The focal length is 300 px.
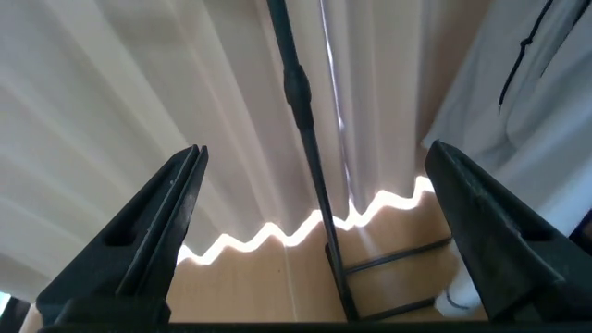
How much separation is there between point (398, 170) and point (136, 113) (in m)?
0.75

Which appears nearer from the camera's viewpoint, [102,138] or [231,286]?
[102,138]

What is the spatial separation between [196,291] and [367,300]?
57.4 centimetres

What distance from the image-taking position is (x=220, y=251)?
1.11 metres

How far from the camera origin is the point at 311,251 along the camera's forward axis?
1.04m

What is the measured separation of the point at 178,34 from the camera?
21.32 inches

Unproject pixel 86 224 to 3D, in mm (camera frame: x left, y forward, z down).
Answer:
(614, 892, 172)

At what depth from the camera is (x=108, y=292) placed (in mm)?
88

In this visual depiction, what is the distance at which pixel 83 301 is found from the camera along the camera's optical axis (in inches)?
3.38

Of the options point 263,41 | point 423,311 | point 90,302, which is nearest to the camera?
point 90,302

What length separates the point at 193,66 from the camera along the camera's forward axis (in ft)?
1.94

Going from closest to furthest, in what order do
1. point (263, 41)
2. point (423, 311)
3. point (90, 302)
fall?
point (90, 302) → point (263, 41) → point (423, 311)

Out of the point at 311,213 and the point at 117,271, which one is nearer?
the point at 117,271

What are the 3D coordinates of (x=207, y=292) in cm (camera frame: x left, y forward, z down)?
(28.8, 102.3, 43.0)

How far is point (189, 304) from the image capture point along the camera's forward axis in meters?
1.01

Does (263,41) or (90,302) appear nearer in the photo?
(90,302)

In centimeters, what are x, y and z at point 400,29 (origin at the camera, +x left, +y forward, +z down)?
(-21.7, 60.1, -27.8)

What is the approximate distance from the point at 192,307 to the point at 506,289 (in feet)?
3.53

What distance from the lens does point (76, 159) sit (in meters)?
0.71

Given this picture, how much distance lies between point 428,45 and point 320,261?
2.332 feet

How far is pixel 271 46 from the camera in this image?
1.931ft

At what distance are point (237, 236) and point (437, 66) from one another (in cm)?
81.5

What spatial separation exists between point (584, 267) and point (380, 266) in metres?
0.93
